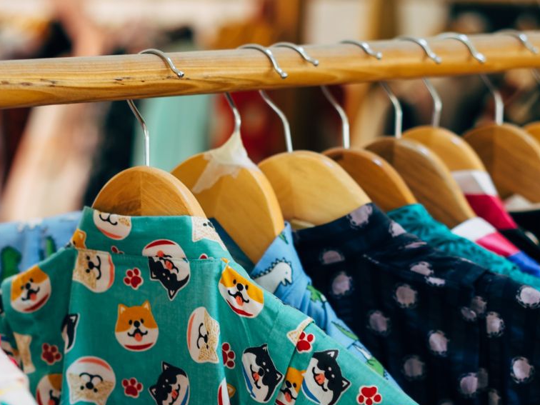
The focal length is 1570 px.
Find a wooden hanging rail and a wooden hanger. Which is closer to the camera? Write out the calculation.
Wooden hanging rail: at (123, 79), depth ≈ 133.4 cm
Wooden hanger: at (306, 173), depth ≈ 152.5 cm
Comparison: 133.4 < 152.5
Closer: wooden hanging rail
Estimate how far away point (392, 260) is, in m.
1.49
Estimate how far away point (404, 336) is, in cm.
150.9
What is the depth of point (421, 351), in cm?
150.4
